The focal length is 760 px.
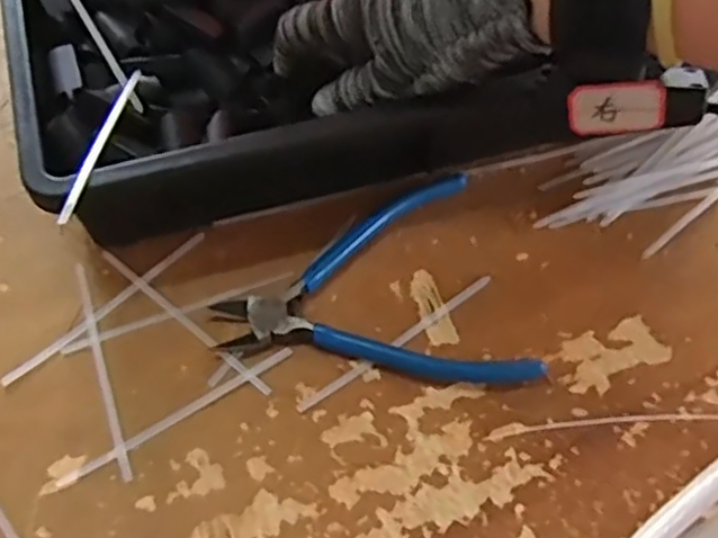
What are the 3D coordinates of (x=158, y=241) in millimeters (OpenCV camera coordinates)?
(-100, -13, 379)

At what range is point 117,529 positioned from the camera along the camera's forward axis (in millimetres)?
306

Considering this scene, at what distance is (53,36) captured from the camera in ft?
1.28

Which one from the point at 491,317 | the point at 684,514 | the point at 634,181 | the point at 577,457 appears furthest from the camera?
the point at 634,181

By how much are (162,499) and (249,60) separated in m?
0.23

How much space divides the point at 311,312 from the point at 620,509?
0.533 feet

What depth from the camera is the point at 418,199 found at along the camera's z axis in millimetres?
396

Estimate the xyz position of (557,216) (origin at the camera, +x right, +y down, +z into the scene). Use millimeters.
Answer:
(102, -26, 389)

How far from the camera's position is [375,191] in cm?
39.4

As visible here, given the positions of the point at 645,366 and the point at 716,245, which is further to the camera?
the point at 716,245

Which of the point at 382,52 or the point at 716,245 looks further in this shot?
the point at 716,245

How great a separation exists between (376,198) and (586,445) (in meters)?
0.16

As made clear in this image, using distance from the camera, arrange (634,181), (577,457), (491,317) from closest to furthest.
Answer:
(577,457) → (491,317) → (634,181)

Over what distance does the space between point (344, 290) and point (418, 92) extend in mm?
99

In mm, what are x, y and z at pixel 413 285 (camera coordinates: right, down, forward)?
(27, 8, 372)

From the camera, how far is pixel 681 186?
0.41 meters

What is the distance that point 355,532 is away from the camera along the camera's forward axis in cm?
30.8

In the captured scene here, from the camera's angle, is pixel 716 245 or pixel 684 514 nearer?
pixel 684 514

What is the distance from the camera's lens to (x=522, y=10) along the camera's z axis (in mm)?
294

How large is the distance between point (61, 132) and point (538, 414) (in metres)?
0.25

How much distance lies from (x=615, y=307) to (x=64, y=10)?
31.5 cm

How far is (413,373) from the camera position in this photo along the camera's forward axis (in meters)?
0.34

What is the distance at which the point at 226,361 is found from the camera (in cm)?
34.6
